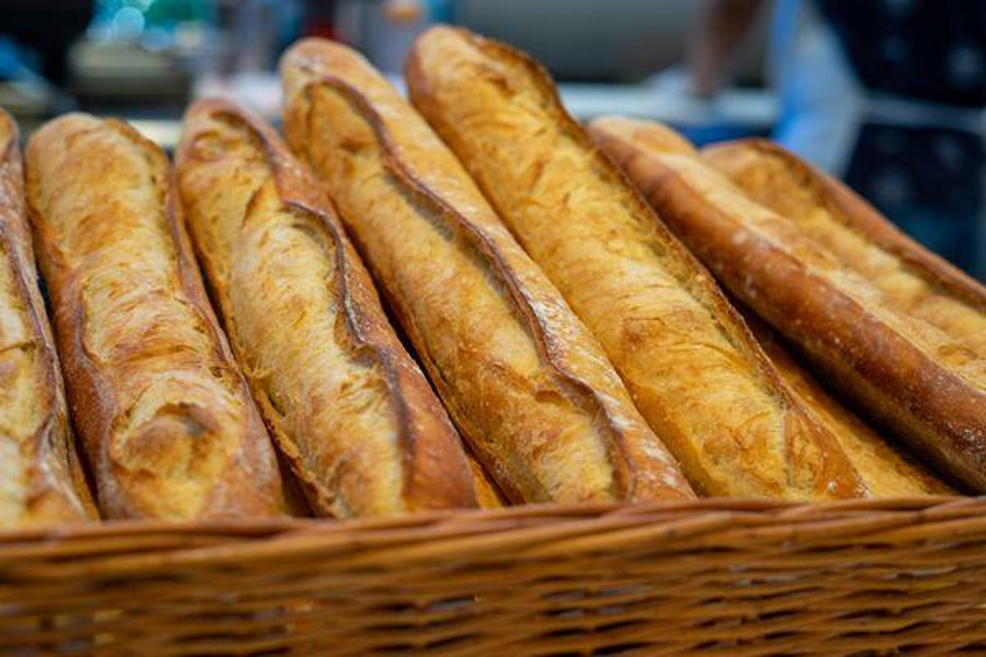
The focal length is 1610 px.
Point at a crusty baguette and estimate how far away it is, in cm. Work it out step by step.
Location: (623, 275)
Endpoints: (429, 32), (804, 495)
Apparent size = sqrt((804 - 429)^2 + (495 - 32)^2) = 596 px
True size ≈ 32.0 cm
Distance from the camera = focal length * true size / apparent size = 1610 * 32.0 / 596 = 86.4 cm
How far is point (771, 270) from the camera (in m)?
0.90
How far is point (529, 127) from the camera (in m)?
0.96
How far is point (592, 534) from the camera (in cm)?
66.7
